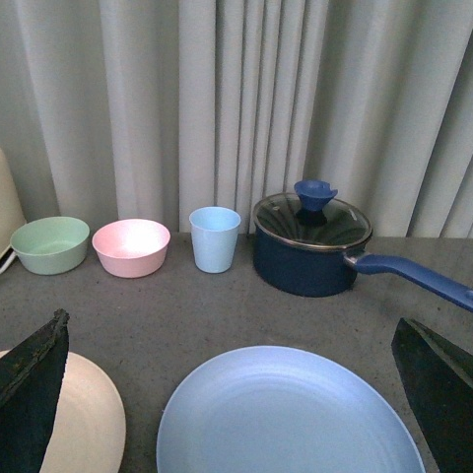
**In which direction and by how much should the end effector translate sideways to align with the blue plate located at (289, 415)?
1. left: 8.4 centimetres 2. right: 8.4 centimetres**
2.

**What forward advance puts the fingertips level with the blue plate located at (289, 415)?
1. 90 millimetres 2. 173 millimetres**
2.

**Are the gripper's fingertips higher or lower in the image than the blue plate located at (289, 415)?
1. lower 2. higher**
2.

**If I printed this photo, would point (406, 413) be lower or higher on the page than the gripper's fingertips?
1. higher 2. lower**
2.

